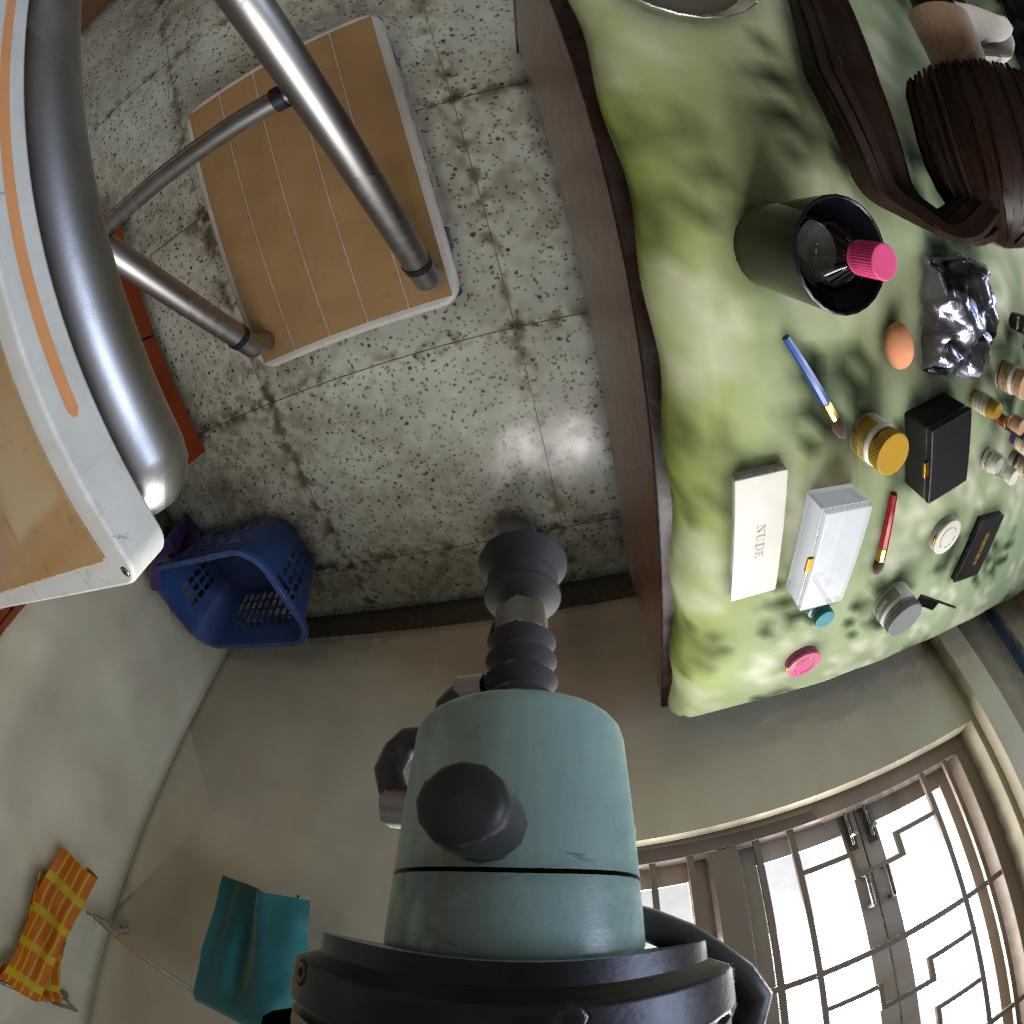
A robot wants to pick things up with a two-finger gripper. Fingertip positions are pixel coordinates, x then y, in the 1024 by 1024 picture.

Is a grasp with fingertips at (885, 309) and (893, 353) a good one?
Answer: No

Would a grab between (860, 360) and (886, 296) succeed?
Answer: No

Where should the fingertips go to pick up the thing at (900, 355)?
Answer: [[878, 372], [903, 311]]

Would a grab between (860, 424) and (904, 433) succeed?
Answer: Yes

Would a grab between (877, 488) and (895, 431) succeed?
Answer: No

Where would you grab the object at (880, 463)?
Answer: [[861, 469], [893, 415]]

